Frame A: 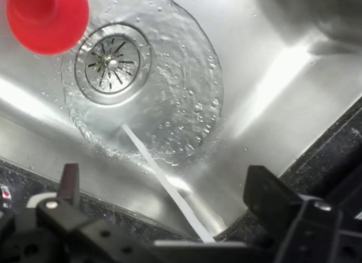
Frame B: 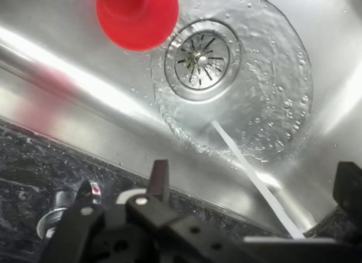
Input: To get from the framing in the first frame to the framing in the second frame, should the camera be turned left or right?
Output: left
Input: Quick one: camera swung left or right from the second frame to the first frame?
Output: right
